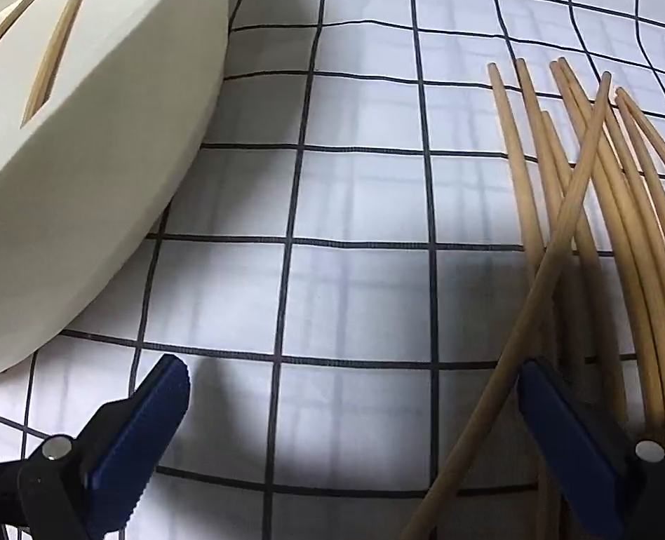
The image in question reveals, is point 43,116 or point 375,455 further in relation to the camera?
point 375,455

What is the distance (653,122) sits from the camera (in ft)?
0.514

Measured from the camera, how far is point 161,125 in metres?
0.107

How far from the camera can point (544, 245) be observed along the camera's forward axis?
0.135m

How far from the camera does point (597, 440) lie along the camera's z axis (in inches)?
2.77

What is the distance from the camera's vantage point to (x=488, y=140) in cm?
15.3

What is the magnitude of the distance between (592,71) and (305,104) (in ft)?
0.473

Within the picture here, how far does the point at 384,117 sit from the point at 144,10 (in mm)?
104

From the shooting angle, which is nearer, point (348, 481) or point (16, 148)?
point (16, 148)

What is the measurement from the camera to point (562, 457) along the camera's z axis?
3.15 inches

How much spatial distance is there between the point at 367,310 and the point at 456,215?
1.78 inches

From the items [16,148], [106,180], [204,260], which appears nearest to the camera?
[16,148]

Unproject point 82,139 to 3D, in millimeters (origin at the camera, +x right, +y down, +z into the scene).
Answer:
(-54, -27, 77)

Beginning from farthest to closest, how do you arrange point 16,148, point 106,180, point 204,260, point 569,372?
point 204,260
point 569,372
point 106,180
point 16,148

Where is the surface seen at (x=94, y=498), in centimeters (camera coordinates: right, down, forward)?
(-4.4, 4.3, 6.3)

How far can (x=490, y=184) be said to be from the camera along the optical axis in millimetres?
146

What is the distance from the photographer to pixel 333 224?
14.2 centimetres

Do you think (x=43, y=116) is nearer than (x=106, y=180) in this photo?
Yes

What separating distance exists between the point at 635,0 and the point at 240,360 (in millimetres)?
280

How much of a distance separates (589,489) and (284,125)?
15.3cm

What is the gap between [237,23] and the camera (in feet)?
0.620

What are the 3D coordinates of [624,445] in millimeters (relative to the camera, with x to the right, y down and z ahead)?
(58, 37, 67)

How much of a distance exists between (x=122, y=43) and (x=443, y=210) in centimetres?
11.1
